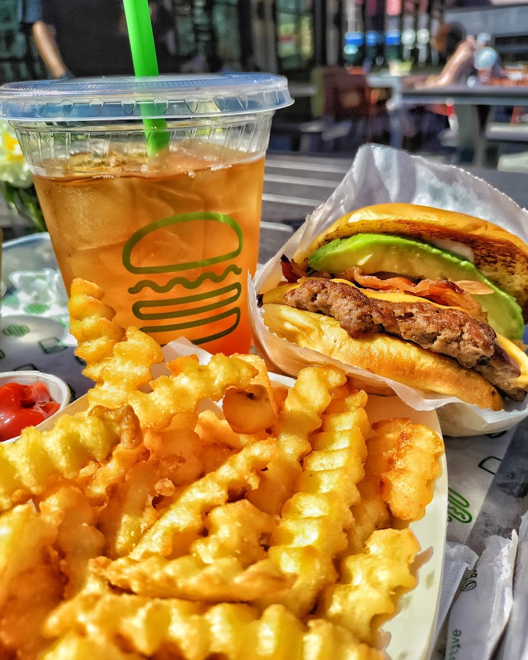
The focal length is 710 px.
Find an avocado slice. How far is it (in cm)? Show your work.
Pixel: (417, 269)
Edge pixels: (322, 245), (520, 308)
Size in the image = √((520 − 322)² + (308 − 245)²) = 208 px
Actual size ≈ 8.4 cm
Depth = focal length × actual size ÷ size in the image = 710 × 8.4 ÷ 208 = 28.7 cm
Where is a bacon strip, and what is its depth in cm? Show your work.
Pixel: (427, 290)
Edge pixels: (337, 275), (492, 292)
Size in the image = √((492 − 337)² + (292 − 275)²) = 156 px
Actual size ≈ 6.1 cm
Depth = focal length × actual size ÷ size in the image = 710 × 6.1 ÷ 156 = 27.8 cm
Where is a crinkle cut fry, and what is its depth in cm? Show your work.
Pixel: (321, 506)
Edge pixels: (290, 609), (355, 393)
Size in the image = √((355 − 290)² + (609 − 393)²) = 226 px
Actual size ≈ 5.9 cm
Depth = focal length × actual size ÷ size in the image = 710 × 5.9 ÷ 226 = 18.5 cm
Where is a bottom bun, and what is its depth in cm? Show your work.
Pixel: (382, 357)
Edge pixels: (264, 314), (502, 402)
Size in the image = √((502 − 264)² + (402 − 314)²) = 254 px
Actual size ≈ 9.3 cm
Depth = focal length × actual size ÷ size in the image = 710 × 9.3 ÷ 254 = 26.0 cm
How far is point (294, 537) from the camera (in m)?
0.184
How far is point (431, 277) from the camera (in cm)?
29.0
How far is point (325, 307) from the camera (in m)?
0.271
